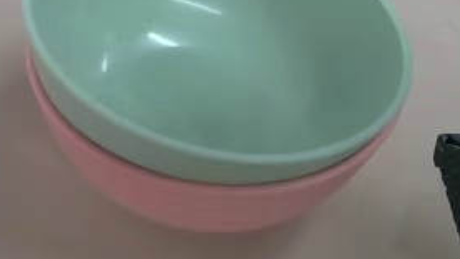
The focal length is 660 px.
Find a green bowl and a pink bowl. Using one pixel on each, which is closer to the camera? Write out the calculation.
Green bowl: at (215, 49), depth ≈ 29.2 cm
Pink bowl: at (175, 203), depth ≈ 20.2 cm
Compare the depths: 20.2 < 29.2
Closer: pink bowl
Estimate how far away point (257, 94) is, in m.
0.28
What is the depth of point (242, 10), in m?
0.29
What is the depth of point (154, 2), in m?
0.29
